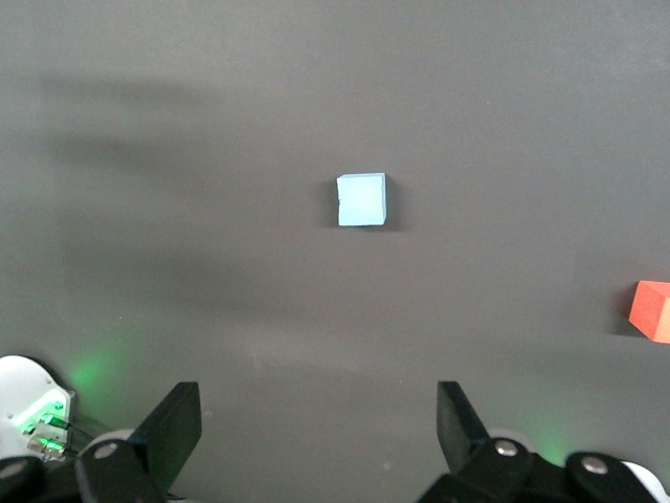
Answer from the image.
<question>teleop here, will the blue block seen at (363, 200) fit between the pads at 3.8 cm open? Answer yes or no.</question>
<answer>no</answer>
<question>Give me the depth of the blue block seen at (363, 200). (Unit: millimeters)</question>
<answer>524</answer>
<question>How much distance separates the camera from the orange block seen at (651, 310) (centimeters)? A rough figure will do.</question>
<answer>52</answer>
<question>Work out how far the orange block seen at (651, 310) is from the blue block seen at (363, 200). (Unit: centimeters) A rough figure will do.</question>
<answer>40</answer>
